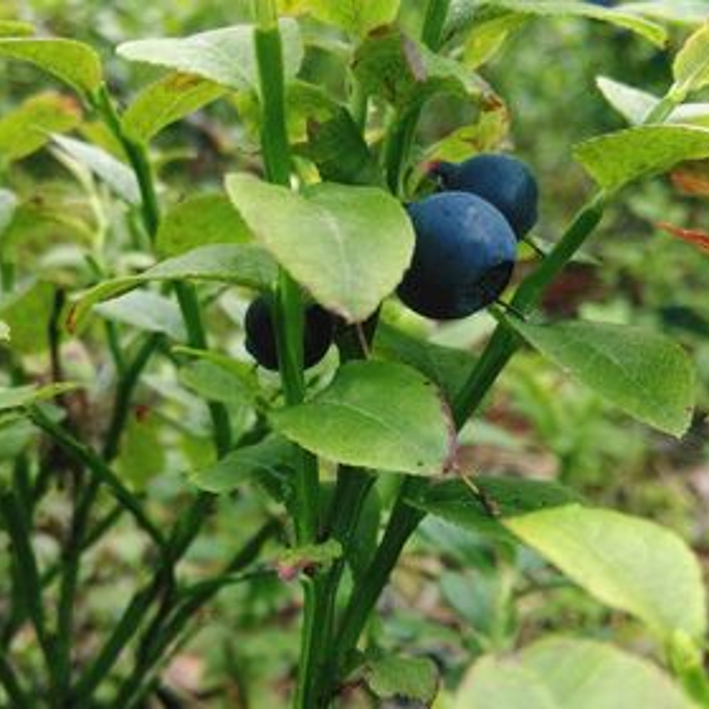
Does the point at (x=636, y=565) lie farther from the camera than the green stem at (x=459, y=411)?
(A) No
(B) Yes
(A) No

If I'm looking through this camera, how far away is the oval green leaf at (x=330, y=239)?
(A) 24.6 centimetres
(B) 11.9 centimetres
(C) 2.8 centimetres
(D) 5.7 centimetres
(B) 11.9 centimetres

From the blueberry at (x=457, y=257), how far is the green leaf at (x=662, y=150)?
1.5 centimetres

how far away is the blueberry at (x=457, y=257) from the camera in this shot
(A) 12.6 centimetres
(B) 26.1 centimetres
(A) 12.6 centimetres

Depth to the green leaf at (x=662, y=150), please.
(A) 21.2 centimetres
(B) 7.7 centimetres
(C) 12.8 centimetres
(C) 12.8 centimetres

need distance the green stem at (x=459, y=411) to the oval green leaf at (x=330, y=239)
2.5 centimetres

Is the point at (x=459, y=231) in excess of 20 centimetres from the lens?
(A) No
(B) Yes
(A) No

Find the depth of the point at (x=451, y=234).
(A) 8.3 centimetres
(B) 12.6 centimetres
(B) 12.6 centimetres

